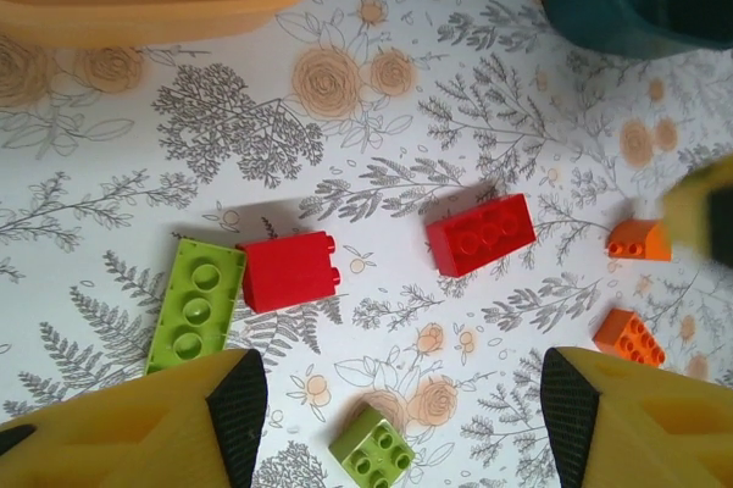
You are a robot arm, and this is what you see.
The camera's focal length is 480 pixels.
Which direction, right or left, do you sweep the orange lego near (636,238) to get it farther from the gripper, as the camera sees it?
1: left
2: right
2

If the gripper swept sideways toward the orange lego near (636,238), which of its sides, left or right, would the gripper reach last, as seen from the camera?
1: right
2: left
1

